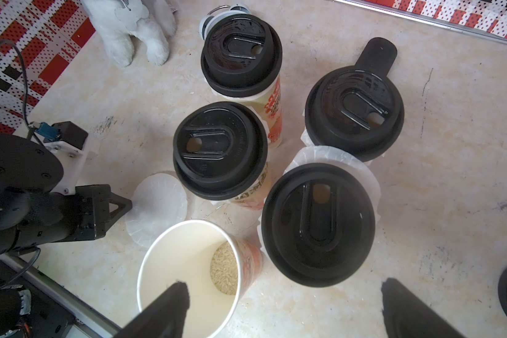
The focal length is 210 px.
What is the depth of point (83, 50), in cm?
48.5
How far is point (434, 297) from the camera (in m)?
0.299
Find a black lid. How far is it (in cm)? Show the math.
Location: (318, 214)
Edges: (261, 225), (375, 225)
Span in pixels = 375 - 261 = 114 px
True span ≈ 8.6 cm
Distance from the camera = focal length · true span / span in pixels = 210 · 8.6 / 114 = 15.8 cm
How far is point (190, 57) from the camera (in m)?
0.456
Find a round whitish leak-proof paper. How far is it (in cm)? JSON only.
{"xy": [160, 202], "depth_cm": 36.8}
